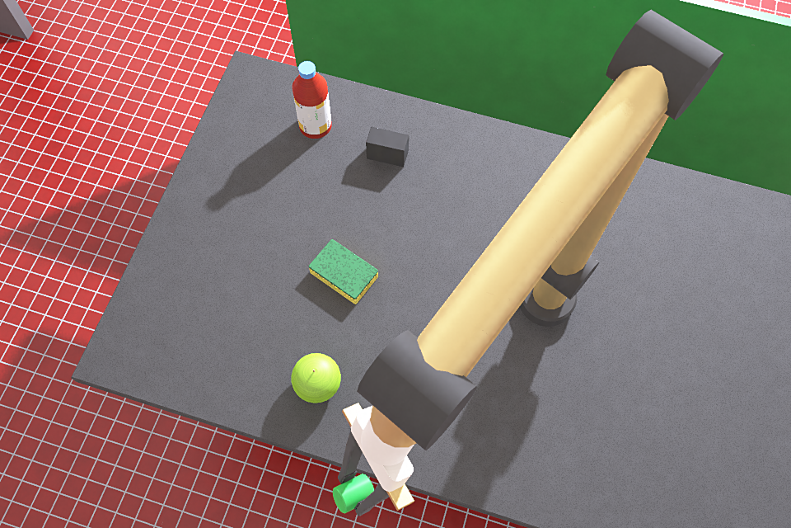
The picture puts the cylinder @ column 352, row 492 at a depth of 3.0 ft.
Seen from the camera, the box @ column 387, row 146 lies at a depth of 4.8 ft.
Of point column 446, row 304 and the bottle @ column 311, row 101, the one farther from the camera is the bottle @ column 311, row 101.
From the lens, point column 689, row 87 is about 2.4 ft away.
